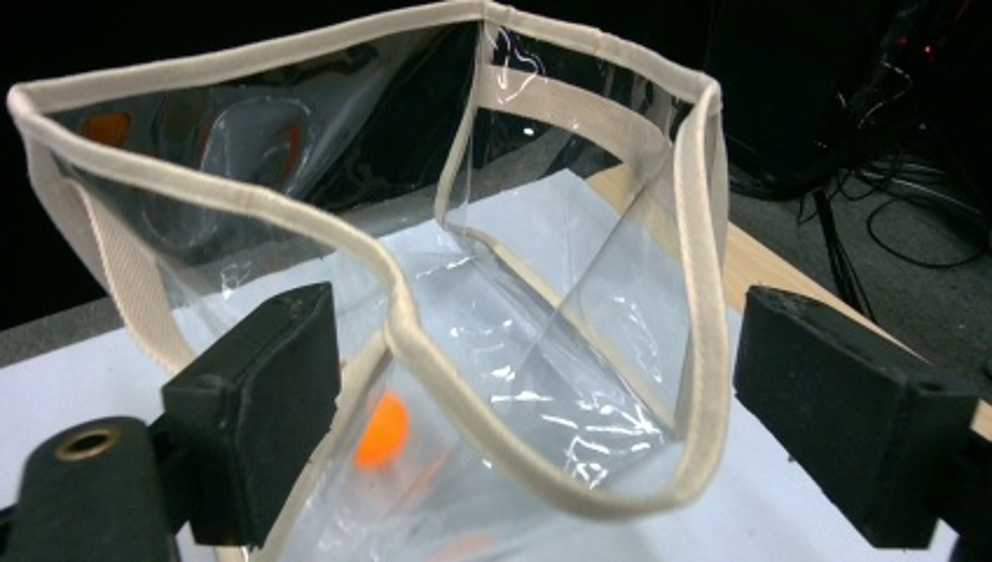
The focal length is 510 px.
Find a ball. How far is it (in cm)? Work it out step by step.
Pixel: (382, 429)
Endpoints: (369, 469), (401, 404)
Span in pixels = sqrt((401 - 369)**2 + (469 - 404)**2) = 72 px
Real span ~ 4.2 cm
Distance from the camera = focal length * real span / span in pixels = 510 * 4.2 / 72 = 29.8 cm
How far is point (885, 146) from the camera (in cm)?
157.0
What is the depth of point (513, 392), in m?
0.329
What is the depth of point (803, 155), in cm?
138.6
